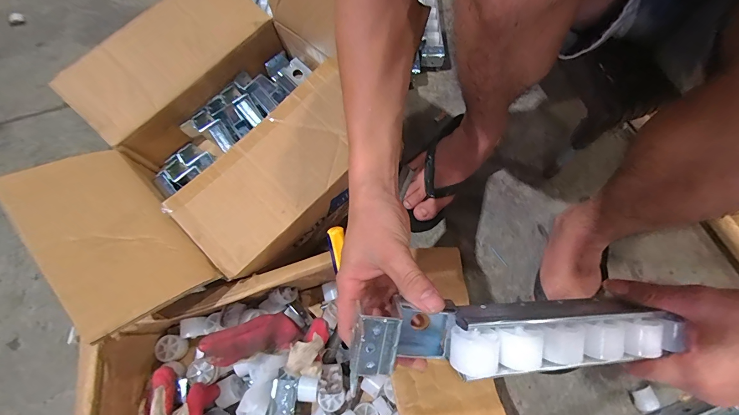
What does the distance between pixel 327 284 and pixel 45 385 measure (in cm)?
44.1

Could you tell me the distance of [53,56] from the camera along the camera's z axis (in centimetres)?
81.1

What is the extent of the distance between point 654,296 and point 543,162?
1.227 feet

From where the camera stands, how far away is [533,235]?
1.826 feet

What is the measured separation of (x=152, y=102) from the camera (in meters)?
0.519

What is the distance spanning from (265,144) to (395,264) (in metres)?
0.285

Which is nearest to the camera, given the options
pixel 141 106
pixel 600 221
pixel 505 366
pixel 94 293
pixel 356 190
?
pixel 505 366

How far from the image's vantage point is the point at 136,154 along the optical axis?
52.0 cm

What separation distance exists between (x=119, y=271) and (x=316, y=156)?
0.846 feet

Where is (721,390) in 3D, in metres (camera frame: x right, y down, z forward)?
(0.254, 0.133, 0.249)

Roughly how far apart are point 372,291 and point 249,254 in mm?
190

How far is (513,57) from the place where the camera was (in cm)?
30.5

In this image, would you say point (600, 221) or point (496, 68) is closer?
point (496, 68)

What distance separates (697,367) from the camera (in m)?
0.253

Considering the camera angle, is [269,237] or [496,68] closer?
[496,68]

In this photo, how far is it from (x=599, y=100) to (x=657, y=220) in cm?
18.8

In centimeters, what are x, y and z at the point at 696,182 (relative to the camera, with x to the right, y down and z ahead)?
(24.8, -1.9, 26.1)

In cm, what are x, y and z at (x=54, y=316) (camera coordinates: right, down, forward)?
(-49.8, 17.3, 54.4)

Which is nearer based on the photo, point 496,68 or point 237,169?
point 496,68

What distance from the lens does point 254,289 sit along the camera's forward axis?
1.366 ft

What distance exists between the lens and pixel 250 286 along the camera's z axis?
0.418 metres

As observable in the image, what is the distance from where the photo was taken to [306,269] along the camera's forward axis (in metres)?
0.422

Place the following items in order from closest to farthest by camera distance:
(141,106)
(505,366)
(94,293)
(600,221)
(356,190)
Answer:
(505,366)
(356,190)
(94,293)
(600,221)
(141,106)
